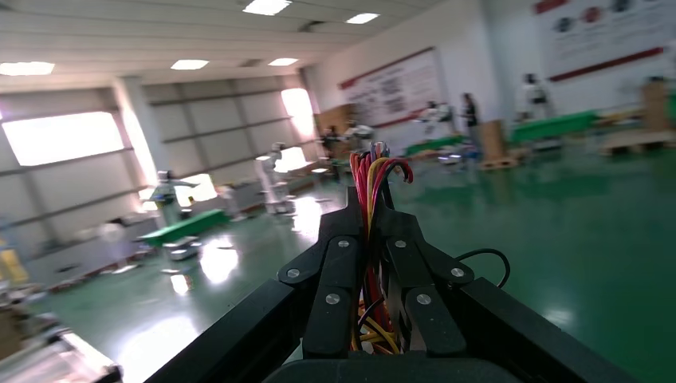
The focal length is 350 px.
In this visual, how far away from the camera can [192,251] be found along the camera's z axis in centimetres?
588.8

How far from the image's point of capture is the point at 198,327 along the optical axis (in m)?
3.035

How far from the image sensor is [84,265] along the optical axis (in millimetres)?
5778

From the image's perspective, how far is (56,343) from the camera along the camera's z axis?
51.21 inches

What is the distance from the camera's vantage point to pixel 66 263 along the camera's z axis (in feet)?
18.491

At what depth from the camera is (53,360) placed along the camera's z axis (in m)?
1.170
